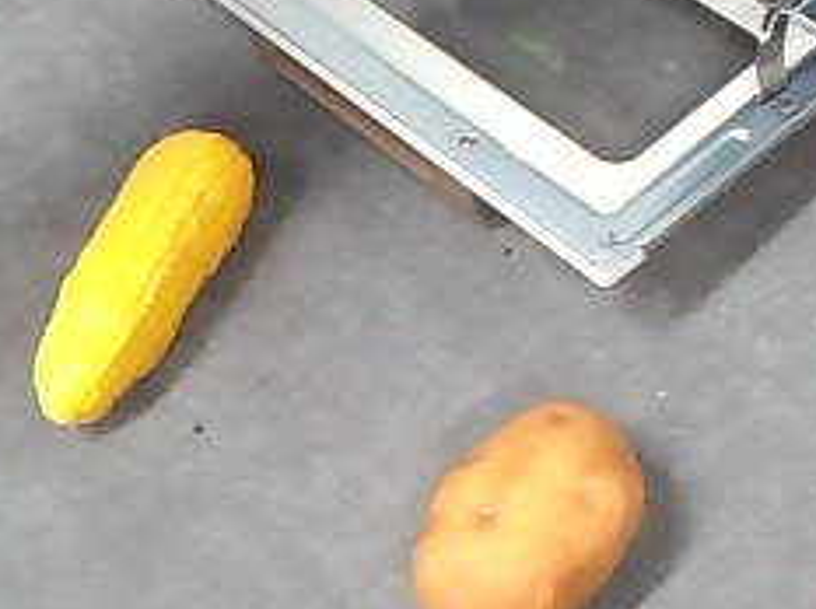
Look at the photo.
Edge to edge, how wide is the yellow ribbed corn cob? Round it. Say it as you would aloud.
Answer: four centimetres
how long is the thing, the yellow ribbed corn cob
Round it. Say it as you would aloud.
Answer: thirteen centimetres
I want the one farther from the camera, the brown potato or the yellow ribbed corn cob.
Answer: the yellow ribbed corn cob
